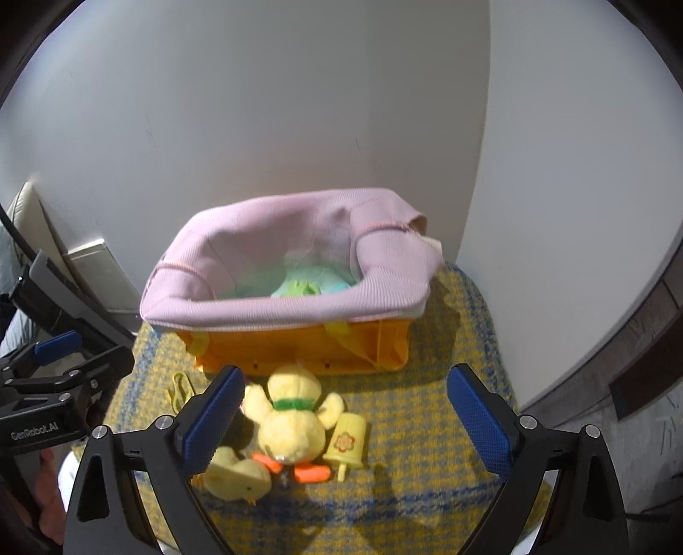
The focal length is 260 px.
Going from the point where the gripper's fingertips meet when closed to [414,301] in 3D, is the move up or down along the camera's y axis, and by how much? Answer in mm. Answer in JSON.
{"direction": "up", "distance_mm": 30}

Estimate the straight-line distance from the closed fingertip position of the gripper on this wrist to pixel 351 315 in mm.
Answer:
91

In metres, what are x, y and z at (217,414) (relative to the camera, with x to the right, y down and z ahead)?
(-0.047, 0.044, 0.078)

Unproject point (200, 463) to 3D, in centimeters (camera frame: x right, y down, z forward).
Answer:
(-4.7, 5.5, 6.1)

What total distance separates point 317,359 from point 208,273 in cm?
17.9

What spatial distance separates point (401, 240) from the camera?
26.6 centimetres

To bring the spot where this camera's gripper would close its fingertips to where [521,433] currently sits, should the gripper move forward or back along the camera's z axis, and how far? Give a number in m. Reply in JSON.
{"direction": "back", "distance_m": 0.071}

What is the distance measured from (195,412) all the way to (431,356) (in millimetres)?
314

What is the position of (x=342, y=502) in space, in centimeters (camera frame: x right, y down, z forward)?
(-0.5, 22.9, 22.0)

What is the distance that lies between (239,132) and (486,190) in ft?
1.369

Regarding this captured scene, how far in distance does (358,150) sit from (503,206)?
24.1cm

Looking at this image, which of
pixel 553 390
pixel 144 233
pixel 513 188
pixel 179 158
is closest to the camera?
pixel 553 390

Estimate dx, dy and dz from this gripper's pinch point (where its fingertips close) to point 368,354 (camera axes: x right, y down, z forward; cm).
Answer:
(2.3, 3.2, 15.9)

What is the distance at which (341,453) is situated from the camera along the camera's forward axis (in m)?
0.232

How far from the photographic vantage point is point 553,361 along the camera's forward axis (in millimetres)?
218

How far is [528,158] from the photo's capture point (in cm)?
23.0

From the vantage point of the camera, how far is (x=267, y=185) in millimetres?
418

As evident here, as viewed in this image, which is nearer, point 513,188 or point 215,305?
point 215,305

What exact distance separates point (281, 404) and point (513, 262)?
1.140 ft

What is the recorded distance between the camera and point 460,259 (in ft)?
1.718

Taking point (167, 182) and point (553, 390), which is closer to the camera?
point (553, 390)

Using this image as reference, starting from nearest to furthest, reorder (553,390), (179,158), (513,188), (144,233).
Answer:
(553,390) < (513,188) < (179,158) < (144,233)

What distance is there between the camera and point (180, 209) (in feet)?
1.442

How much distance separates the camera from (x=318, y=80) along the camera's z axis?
28.4 centimetres

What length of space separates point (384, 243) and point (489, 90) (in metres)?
0.321

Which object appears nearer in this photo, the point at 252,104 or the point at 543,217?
the point at 543,217

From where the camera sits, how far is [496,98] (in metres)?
0.259
